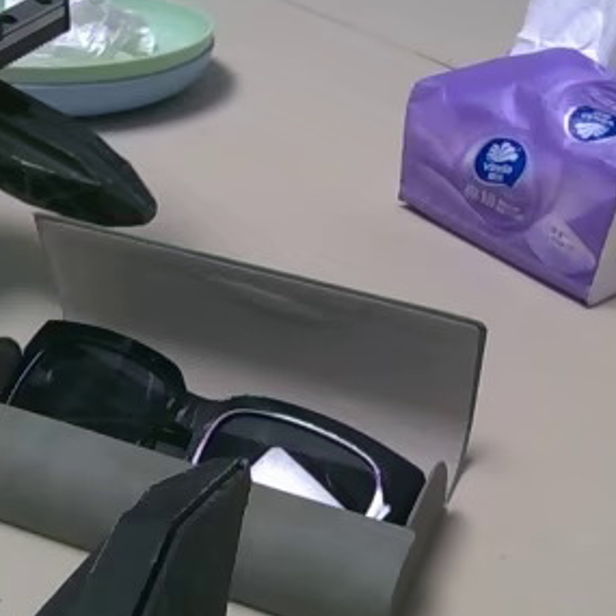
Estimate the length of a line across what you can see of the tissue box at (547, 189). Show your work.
Real size ≈ 8.9 cm
Edge pixels: (514, 264), (603, 69)
Size in pixels = sqrt((603 - 514)^2 + (264 - 69)^2) = 214 px
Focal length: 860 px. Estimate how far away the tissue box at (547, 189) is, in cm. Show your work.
Distance = focal length * real size / size in pixels = 860 * 8.9 / 214 = 35.8 cm
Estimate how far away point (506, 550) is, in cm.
25.0
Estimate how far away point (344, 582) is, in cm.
21.6
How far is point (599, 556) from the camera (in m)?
0.252
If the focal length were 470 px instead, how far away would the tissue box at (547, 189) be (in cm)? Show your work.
Distance = focal length * real size / size in pixels = 470 * 8.9 / 214 = 19.5 cm
